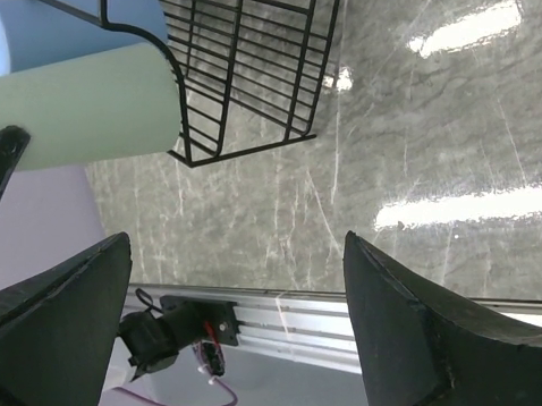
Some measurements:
* **less depth (the spot at (24, 22) vs the spot at (153, 212)):** the spot at (24, 22)
* **closest between the spot at (269, 318) and the spot at (56, 352):** the spot at (56, 352)
* **the spot at (337, 94) camera depth:** 44.9 cm
* **the spot at (48, 388) → the spot at (24, 22) length:** 30.3 cm
* **the spot at (48, 388) distance from viewpoint:** 9.0 cm
* **estimated depth of the spot at (276, 174):** 53.6 cm
* **the spot at (276, 174) → the spot at (56, 352) length:** 45.1 cm
